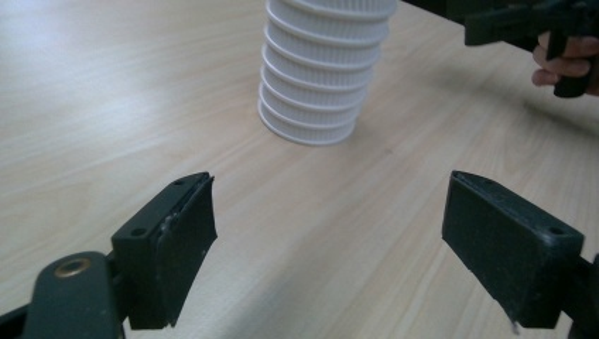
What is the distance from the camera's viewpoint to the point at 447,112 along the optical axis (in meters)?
0.293

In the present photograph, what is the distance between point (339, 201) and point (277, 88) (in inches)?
3.33

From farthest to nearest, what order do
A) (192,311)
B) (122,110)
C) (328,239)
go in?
(122,110), (328,239), (192,311)

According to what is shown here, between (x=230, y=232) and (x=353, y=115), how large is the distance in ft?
0.403

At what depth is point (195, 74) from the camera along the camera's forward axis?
0.266 m

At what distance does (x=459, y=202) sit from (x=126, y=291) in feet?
0.291

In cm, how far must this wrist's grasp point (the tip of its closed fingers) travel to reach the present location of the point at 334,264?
6.5

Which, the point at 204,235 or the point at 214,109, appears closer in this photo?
the point at 204,235

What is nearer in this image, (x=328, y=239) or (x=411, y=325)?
(x=411, y=325)

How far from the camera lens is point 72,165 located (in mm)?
177

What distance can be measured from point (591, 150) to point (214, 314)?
36.1 cm

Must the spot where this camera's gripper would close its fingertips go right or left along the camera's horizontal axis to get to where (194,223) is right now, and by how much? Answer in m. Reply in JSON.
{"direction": "left", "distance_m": 0.038}

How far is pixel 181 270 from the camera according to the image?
75 mm

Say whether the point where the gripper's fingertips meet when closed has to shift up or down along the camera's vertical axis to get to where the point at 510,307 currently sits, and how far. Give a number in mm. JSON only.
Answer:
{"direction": "down", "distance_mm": 25}

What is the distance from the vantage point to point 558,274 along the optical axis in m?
0.063

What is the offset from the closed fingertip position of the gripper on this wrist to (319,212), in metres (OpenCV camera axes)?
(0.003, 0.018, 0.071)

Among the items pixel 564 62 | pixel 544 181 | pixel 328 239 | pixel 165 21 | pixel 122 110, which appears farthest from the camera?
pixel 165 21

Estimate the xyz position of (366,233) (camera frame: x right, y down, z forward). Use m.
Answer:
(0.039, 0.037, 0.179)

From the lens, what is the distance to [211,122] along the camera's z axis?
0.738 feet

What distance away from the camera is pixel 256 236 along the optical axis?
0.544ft

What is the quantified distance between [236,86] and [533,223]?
23.8cm

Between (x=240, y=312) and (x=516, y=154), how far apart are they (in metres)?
0.260

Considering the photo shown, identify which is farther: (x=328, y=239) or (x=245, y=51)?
(x=245, y=51)

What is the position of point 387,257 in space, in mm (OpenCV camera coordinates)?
(49, 49, 170)

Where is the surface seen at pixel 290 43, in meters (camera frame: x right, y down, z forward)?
(-0.006, -0.074, 0.178)

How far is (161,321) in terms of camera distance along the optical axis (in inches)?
2.64

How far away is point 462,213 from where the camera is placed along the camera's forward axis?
8.8cm
